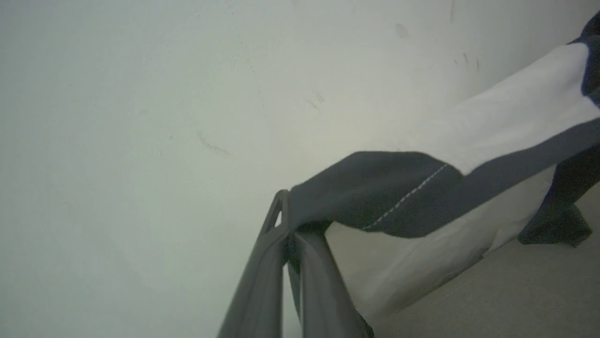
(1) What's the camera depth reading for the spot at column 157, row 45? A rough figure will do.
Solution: 20 cm
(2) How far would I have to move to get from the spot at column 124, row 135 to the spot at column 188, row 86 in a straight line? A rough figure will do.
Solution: 6 cm
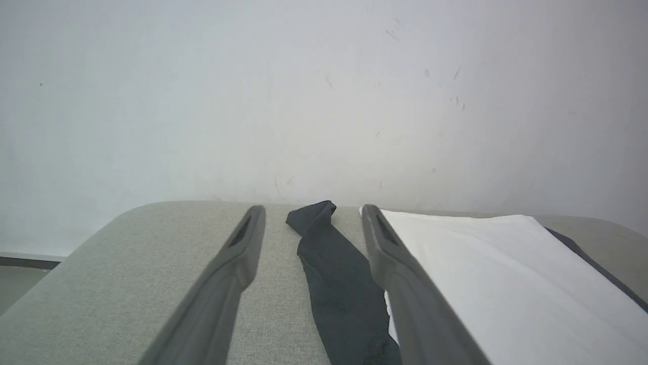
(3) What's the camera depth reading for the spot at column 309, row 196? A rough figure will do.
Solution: 64 cm
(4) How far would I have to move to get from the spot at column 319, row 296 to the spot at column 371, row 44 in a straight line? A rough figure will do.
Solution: 45 cm
